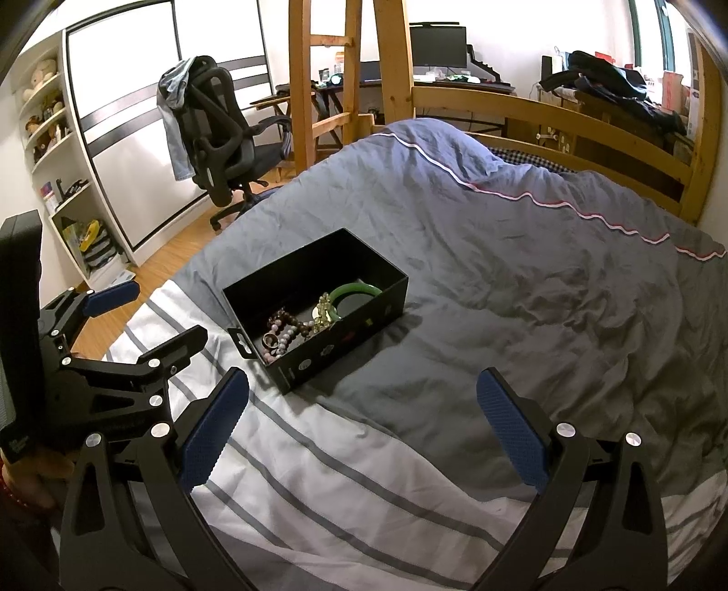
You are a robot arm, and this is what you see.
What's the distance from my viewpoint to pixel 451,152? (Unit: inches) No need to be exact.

21 in

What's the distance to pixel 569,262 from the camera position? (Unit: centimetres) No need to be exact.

33 cm

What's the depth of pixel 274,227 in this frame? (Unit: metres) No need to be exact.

0.42 m

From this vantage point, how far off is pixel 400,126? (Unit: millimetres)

561 mm

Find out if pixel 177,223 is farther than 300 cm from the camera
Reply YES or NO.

NO

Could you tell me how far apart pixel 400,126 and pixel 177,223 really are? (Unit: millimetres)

1880 mm

